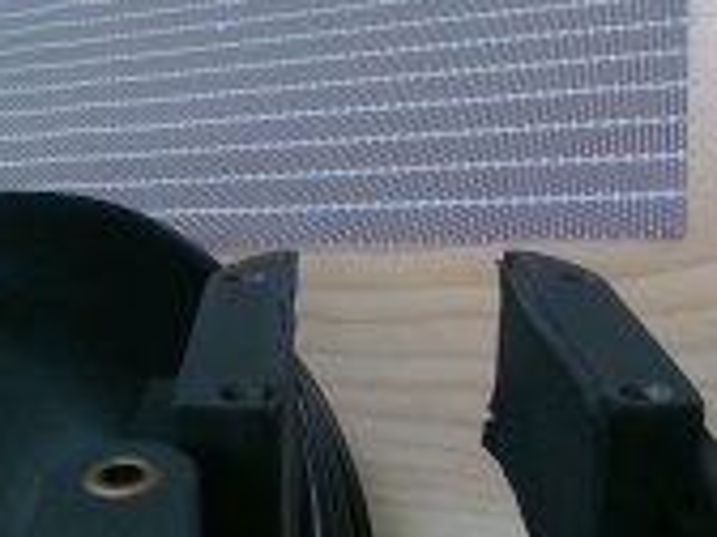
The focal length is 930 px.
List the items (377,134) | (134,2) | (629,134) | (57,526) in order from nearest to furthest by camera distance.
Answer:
(57,526), (629,134), (377,134), (134,2)

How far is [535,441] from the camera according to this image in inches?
3.63

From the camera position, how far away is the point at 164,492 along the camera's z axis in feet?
0.225

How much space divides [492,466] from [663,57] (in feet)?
0.406

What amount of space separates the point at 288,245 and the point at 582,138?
0.259 ft

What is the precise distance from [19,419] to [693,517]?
0.168 meters

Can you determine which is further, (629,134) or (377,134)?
(377,134)

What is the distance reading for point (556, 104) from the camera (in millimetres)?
244

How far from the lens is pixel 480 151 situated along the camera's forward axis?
24.2 cm

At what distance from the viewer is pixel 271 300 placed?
0.312ft

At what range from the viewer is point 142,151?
28.6cm

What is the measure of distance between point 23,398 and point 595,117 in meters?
0.155

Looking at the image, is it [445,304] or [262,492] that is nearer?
[262,492]

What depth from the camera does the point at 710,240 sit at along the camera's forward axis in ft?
0.668

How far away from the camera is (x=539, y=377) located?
0.090 m

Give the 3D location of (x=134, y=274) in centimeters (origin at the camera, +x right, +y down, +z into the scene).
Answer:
(-4.8, 0.1, 19.8)

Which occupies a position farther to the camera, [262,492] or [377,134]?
[377,134]

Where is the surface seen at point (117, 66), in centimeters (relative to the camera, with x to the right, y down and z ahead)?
(-8.5, -7.1, 32.3)

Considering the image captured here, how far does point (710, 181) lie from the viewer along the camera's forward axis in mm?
214

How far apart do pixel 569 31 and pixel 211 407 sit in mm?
215

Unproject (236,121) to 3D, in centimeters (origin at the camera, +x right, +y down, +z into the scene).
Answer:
(-3.7, -4.5, 28.1)

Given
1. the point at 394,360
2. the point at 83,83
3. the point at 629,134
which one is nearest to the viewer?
the point at 394,360

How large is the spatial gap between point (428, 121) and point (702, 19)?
77mm
